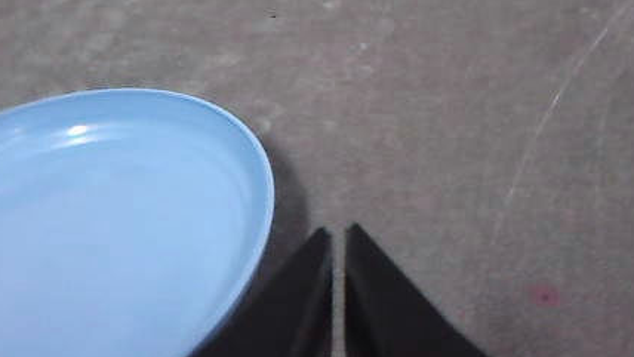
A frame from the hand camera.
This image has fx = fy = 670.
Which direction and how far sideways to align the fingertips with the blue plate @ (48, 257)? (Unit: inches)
left by 4.9
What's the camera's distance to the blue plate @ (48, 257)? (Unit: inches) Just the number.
11.3
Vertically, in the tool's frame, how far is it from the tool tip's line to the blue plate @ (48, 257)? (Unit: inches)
down by 3.9
